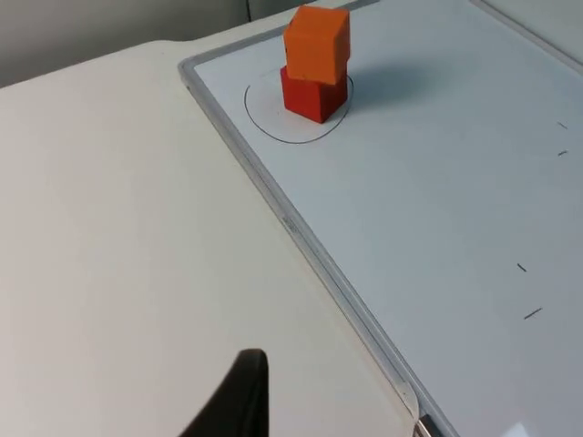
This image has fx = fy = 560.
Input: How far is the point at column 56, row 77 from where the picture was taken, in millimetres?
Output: 685mm.
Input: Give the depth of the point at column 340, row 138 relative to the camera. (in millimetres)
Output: 569mm.
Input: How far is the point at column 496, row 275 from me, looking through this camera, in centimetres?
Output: 45.0cm.
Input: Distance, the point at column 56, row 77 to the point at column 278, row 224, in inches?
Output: 14.7in.
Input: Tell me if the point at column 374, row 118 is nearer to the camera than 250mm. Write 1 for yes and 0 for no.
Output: 0
